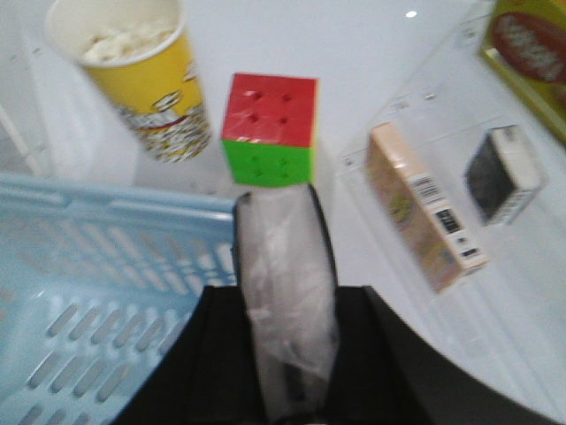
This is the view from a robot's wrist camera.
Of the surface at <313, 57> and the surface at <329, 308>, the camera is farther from the surface at <313, 57>.
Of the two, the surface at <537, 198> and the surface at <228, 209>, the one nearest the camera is the surface at <228, 209>.
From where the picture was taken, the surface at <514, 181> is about 31.8 cm away.
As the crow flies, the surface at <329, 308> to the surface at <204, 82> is 50.8 cm.
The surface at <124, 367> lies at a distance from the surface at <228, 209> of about 22.6 cm.
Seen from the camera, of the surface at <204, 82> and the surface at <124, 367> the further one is the surface at <204, 82>.
